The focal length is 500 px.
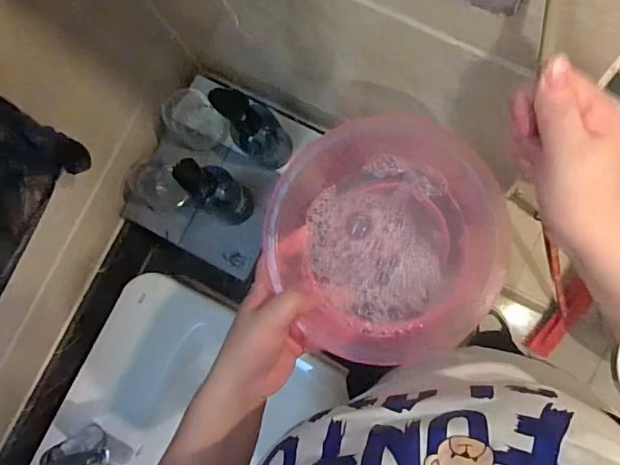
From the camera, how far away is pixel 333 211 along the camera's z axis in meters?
0.468

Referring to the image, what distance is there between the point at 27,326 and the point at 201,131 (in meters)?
0.390

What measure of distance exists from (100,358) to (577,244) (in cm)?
75.3

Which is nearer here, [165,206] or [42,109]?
[42,109]

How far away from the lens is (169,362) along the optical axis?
809 millimetres

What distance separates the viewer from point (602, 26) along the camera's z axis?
0.278 metres

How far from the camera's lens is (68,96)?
0.665 metres

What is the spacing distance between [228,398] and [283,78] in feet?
1.847

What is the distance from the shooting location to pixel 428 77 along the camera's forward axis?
0.449 meters

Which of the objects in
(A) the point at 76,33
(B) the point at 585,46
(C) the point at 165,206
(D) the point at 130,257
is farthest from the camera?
(D) the point at 130,257

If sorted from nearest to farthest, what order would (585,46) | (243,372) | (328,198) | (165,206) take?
1. (585,46)
2. (243,372)
3. (328,198)
4. (165,206)

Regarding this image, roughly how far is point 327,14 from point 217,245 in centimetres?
37.6

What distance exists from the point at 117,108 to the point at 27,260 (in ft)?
0.803

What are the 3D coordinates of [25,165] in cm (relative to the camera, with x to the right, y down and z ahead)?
(-30.5, -7.1, 56.3)

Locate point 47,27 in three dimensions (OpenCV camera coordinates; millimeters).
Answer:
(-300, -234, 609)

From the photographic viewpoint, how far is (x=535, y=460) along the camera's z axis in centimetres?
25.2

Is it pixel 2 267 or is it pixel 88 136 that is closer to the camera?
pixel 2 267

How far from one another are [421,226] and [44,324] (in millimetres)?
626

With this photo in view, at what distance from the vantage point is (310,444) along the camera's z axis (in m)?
0.313

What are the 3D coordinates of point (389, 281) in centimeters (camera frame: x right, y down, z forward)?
(7.2, 4.4, 44.5)

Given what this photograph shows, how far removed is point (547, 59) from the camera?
28.3cm

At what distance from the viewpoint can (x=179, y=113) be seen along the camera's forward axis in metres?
0.776

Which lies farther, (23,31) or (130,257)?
(130,257)
